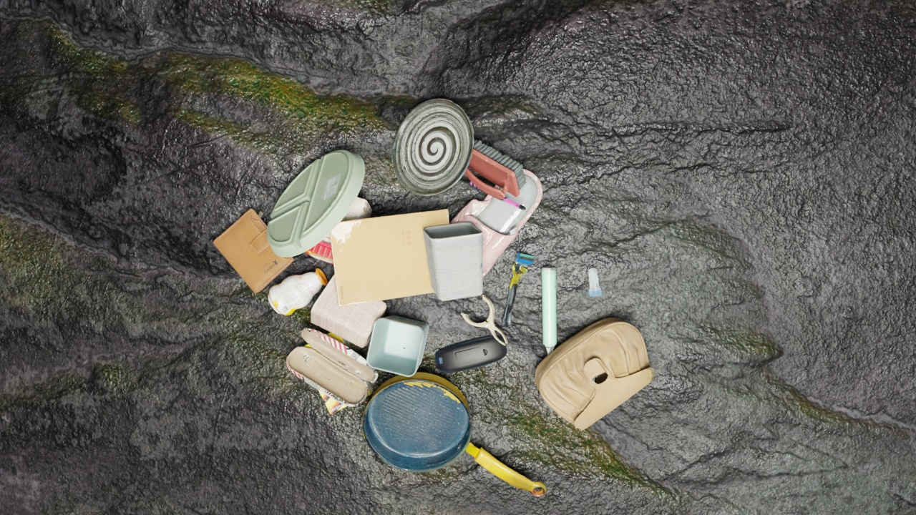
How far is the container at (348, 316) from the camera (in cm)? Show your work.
Opposite edges: (314, 301), (371, 332)
Actual size ≈ 11.8 cm
Size in the image = √((371 - 314)² + (332 - 301)²) = 65 px
Focal length ≈ 660 px
Depth = focal length × actual size / size in the image = 660 × 11.8 / 65 = 119.8 cm
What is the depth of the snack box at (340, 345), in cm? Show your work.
Opposite edges: (331, 332), (331, 414)
Actual size ≈ 15.6 cm
Size in the image = 414 - 332 = 82 px
Depth = focal length × actual size / size in the image = 660 × 15.6 / 82 = 125.6 cm
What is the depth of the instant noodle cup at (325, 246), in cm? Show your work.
Opposite edges: (368, 203), (316, 259)
Actual size ≈ 14.1 cm
Size in the image = √((368 - 316)² + (259 - 203)²) = 76 px
Depth = focal length × actual size / size in the image = 660 × 14.1 / 76 = 122.4 cm
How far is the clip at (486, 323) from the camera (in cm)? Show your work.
Opposite edges: (483, 294), (506, 346)
Actual size ≈ 10.4 cm
Size in the image = √((506 - 483)² + (346 - 294)²) = 57 px
Depth = focal length × actual size / size in the image = 660 × 10.4 / 57 = 120.4 cm
